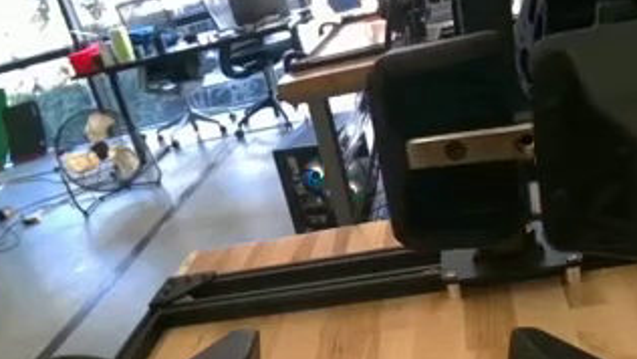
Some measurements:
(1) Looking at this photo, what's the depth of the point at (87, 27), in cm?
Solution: About 457.7 cm.
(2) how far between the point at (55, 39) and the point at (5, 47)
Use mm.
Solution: About 378 mm.
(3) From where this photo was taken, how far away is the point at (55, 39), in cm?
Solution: About 467.8 cm.
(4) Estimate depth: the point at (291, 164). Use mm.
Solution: About 2666 mm.
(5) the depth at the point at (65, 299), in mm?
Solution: About 2921 mm.
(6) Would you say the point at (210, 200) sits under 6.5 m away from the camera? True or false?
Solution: True.
